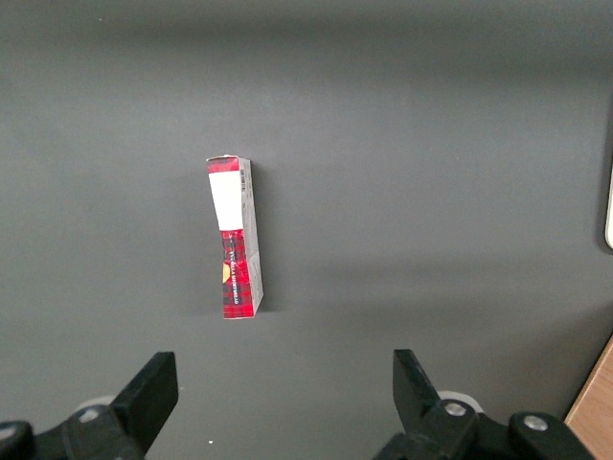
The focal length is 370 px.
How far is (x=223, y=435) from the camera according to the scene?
1.980 feet

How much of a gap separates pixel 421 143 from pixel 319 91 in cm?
15.7

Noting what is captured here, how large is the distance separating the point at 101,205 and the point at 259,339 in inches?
11.86

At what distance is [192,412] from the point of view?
1.954 feet

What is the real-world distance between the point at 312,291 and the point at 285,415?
215mm

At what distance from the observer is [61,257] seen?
0.54 m

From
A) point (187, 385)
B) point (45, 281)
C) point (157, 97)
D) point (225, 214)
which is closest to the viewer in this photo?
point (225, 214)

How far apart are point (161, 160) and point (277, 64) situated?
8.10 inches

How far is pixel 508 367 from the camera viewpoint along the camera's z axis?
582mm

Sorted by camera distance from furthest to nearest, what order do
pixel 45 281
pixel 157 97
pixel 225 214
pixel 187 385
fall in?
pixel 187 385
pixel 45 281
pixel 157 97
pixel 225 214

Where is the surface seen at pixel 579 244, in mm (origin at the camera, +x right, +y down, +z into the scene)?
(398, 14, 542)

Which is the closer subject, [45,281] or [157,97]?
[157,97]

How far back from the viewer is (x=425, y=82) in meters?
0.50

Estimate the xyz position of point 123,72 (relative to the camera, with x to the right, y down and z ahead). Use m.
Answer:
(-0.249, -0.217, 0.494)

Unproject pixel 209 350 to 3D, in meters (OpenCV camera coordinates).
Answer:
(-0.154, 0.177, 0.570)

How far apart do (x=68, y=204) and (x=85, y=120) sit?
0.399 ft

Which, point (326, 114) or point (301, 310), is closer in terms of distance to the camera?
point (326, 114)

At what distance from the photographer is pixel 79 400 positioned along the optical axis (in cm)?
61.4

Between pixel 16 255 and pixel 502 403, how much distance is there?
0.79 m

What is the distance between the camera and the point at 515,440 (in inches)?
3.56

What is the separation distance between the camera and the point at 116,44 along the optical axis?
487mm

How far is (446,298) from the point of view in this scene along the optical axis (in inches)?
21.92

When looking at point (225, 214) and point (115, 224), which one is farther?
point (115, 224)
